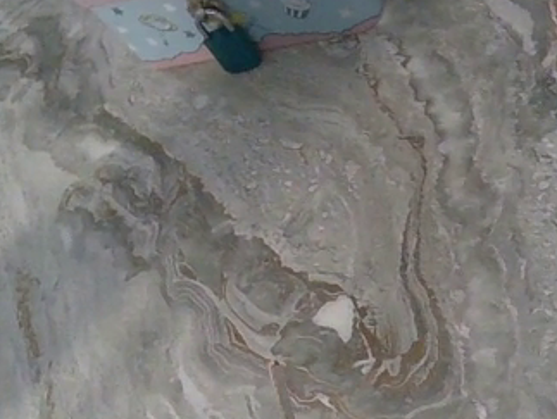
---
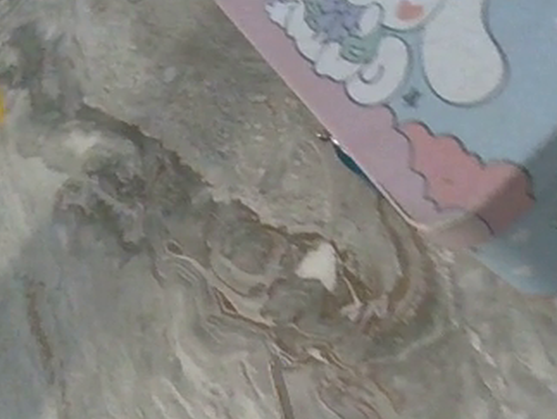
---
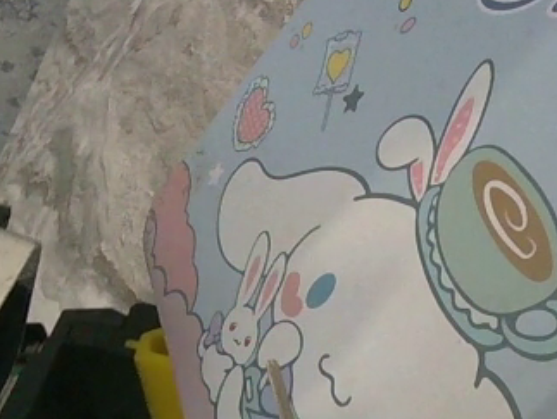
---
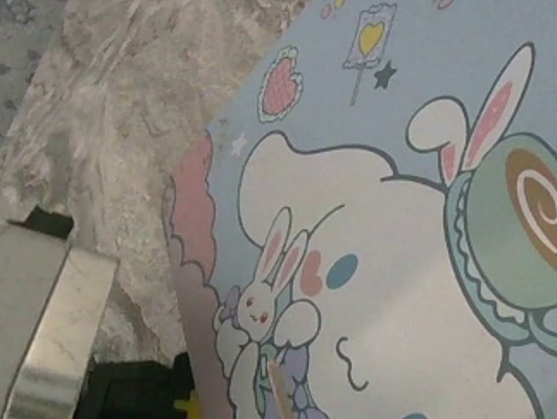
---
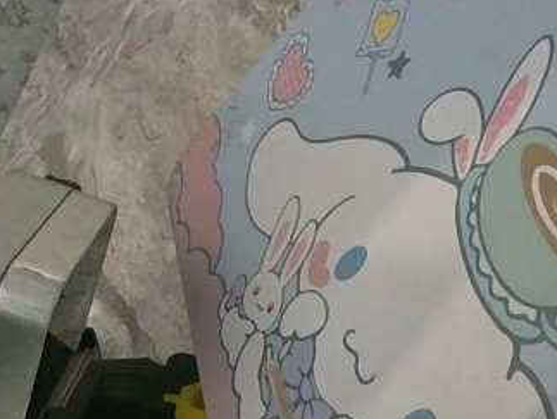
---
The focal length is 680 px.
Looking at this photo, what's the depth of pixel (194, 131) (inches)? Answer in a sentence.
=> Judging by eye, pixel (194, 131) is 13.9 inches from the camera.
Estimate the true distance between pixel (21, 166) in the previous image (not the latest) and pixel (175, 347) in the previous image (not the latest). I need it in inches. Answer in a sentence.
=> As the crow flies, pixel (21, 166) in the previous image (not the latest) to pixel (175, 347) in the previous image (not the latest) is 12.5 inches.
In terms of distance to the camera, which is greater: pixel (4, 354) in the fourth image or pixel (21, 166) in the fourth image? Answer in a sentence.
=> Of pixel (4, 354) in the fourth image and pixel (21, 166) in the fourth image, the one farther from the camera is pixel (21, 166) in the fourth image.
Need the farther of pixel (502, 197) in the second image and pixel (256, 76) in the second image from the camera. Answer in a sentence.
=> Between pixel (502, 197) in the second image and pixel (256, 76) in the second image, the more distant from the lens is pixel (256, 76) in the second image.
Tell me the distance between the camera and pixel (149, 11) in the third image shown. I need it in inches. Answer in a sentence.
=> Relative to the camera, pixel (149, 11) in the third image shown sits at a depth of 18.2 inches.
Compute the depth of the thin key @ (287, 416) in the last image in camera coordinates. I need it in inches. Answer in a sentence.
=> The depth at the thin key @ (287, 416) in the last image is 4.7 inches.
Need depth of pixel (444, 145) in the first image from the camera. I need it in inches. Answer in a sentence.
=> Pixel (444, 145) in the first image is at a depth of 12.1 inches.
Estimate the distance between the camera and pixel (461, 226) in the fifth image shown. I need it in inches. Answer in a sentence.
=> The distance between the lens and pixel (461, 226) in the fifth image shown is 4.2 inches.
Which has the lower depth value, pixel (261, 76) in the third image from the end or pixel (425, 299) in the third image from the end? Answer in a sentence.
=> Between pixel (425, 299) in the third image from the end and pixel (261, 76) in the third image from the end, the nearer to the camera turns out to be pixel (425, 299) in the third image from the end.
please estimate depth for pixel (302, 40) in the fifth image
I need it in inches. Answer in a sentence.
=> In camera coordinates, pixel (302, 40) in the fifth image has a depth of 6.4 inches.
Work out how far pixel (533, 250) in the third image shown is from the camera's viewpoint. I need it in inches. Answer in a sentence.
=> The distance between the lens and pixel (533, 250) in the third image shown is 3.7 inches.
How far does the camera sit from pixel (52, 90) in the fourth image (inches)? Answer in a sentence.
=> Along the camera's viewing axis, pixel (52, 90) in the fourth image is 22.1 inches out.
